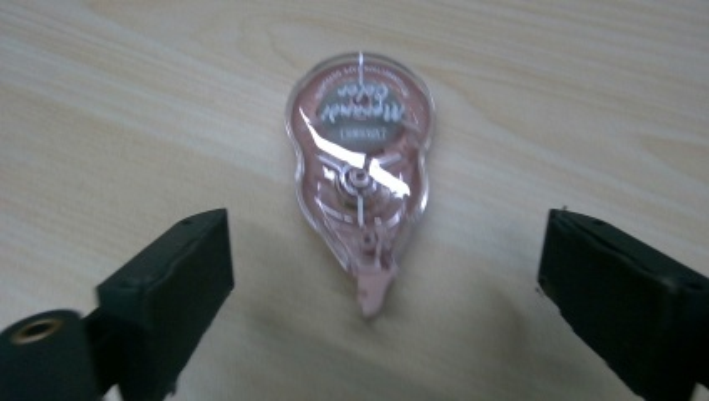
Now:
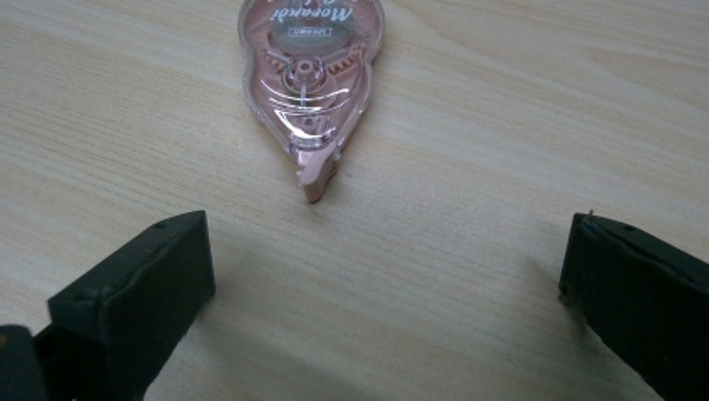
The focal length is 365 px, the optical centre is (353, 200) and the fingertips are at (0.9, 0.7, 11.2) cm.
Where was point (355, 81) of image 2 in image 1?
[409, 183]
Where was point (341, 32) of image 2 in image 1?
[393, 128]
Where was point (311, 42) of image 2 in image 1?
[365, 146]
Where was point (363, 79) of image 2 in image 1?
[417, 182]
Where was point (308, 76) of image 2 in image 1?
[365, 187]
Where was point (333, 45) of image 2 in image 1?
[387, 148]
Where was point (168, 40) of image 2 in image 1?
[212, 125]
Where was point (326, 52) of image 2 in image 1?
[380, 156]
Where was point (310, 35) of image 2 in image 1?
[364, 139]
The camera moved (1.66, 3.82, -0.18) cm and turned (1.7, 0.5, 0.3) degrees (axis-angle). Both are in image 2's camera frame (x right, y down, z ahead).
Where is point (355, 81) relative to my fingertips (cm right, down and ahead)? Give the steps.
Same point in image 1: (409, 183)
Lens distortion: small
With the camera's turn undone = (409, 183) rotated by (-1.7, -0.5, -0.3) degrees = (406, 194)
Shift in y = 194 - 81 = 113 px
Pixels from centre = 194 - 200 = -6 px
Depth = (focal length * move down - pixels from centre * move ahead) / shift = (365 * 3.82 - (-6) * (-0.18)) / 113 = (1394.3 - 1.08) / 113 = 1393.22 / 113 = 12.3 cm
Right of the camera = (x - centre x) * depth / focal length = (355 - 353) * 12.3 / 365 = 0.1 cm
Down from the camera = (y - centre y) * depth / focal length = (81 - 200) * 12.3 / 365 = -4.0 cm
Offset = (right, down, depth) - fingertips = (0.1, -4.0, 12.3) - (0.9, 0.7, 11.2) = (-0.8, -4.7, 1.1) cm
Would closing now pinch that exact spot? no
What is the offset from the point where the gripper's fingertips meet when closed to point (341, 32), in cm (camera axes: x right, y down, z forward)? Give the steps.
Same point in image 1: (393, 128)
Lens distortion: small
With the camera's turn undone = (393, 128) rotated by (-1.7, -0.5, -0.3) degrees = (389, 139)
Shift in y = 139 - 32 = 107 px
Pixels from centre = 139 - 200 = -61 px
Depth = (focal length * move down - pixels from centre * move ahead) / shift = (365 * 3.82 - (-61) * (-0.18)) / 107 = (1394.3 - 10.98) / 107 = 1383.32 / 107 = 12.9 cm
Right of the camera = (x - centre x) * depth / focal length = (341 - 353) * 12.9 / 365 = -0.4 cm
Down from the camera = (y - centre y) * depth / focal length = (32 - 200) * 12.9 / 365 = -5.9 cm
Offset = (right, down, depth) - fingertips = (-0.4, -5.9, 12.9) - (0.9, 0.7, 11.2) = (-1.3, -6.6, 1.7) cm
Would closing now pinch that exact spot? no
